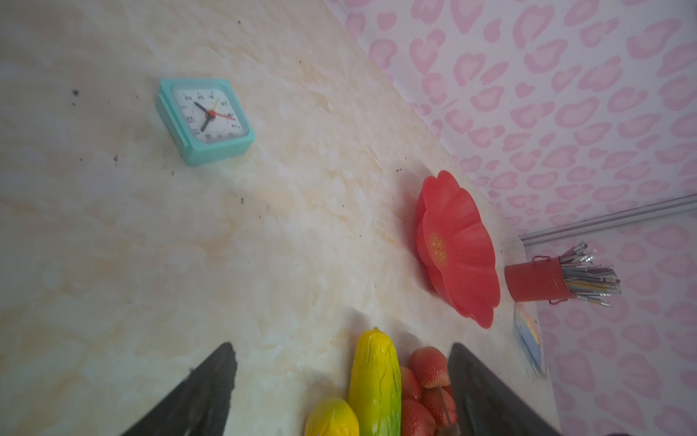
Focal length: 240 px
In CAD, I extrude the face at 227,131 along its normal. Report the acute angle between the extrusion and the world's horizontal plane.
88 degrees
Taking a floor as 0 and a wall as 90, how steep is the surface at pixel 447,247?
1 degree
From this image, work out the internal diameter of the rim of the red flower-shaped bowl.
230 mm
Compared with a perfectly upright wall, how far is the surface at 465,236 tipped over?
45 degrees
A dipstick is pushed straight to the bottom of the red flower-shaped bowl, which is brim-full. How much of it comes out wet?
48 mm
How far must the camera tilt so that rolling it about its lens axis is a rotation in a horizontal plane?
46 degrees
